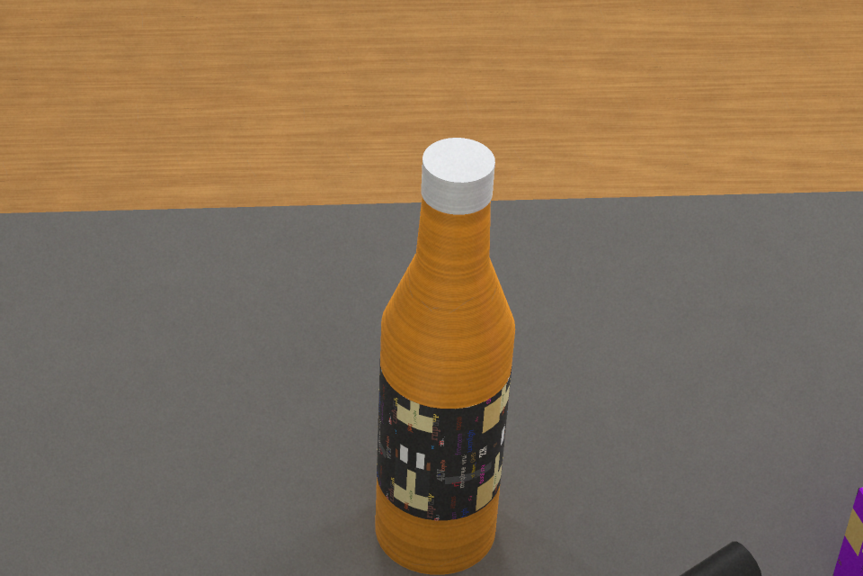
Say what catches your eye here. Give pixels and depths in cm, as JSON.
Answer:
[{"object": "bottle", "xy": [445, 375], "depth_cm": 79.1}]

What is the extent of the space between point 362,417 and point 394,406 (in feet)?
0.464

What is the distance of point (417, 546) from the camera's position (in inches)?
34.23

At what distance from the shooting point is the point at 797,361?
100.3 cm

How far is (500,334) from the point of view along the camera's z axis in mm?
795

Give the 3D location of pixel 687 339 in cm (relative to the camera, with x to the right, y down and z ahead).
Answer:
(14.3, 2.9, 101.3)

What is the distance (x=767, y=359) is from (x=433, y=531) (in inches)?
9.67

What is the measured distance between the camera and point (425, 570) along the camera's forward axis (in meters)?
0.879

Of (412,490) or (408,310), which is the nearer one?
(408,310)

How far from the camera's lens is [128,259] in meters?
1.044

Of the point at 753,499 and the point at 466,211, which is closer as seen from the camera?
the point at 466,211

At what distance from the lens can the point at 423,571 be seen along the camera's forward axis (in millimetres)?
880

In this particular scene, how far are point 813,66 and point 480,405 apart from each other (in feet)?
5.201

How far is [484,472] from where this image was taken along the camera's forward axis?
0.843 m

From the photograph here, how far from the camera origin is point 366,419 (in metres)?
0.957

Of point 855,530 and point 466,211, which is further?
point 855,530

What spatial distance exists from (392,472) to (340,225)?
10.25 inches

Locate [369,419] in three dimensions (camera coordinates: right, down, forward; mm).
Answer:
(-32, 69, 957)
